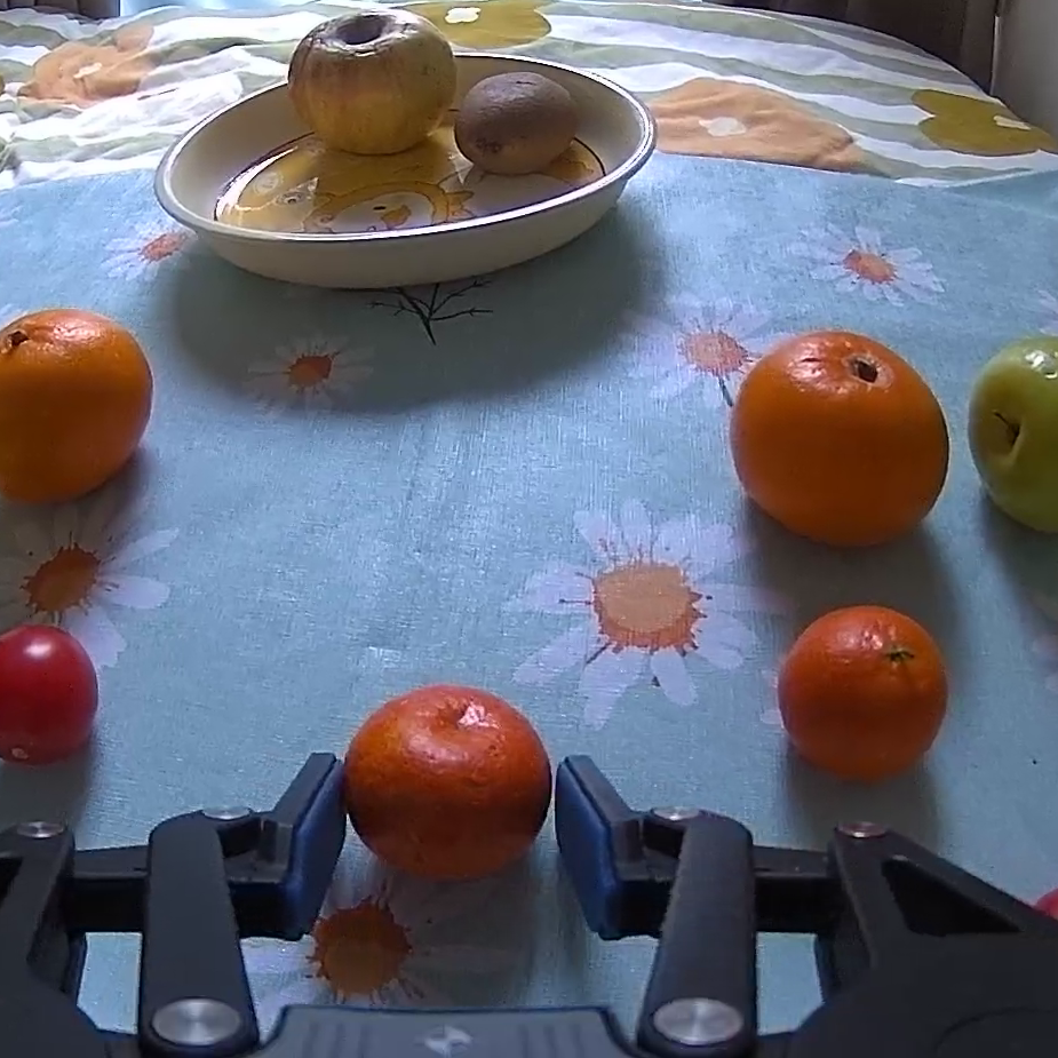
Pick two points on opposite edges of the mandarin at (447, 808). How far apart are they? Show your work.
Actual size ≈ 3.2 cm
Endpoints: (447, 684), (447, 880)
Apparent size = 880 - 684 = 196 px
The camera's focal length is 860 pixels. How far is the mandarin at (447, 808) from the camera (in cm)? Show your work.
Distance = focal length * actual size / apparent size = 860 * 3.2 / 196 = 14.0 cm
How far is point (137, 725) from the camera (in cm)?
18.8
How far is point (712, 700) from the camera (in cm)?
18.0
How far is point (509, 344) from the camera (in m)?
0.264
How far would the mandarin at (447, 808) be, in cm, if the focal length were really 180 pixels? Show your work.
Distance = focal length * actual size / apparent size = 180 * 3.2 / 196 = 2.9 cm
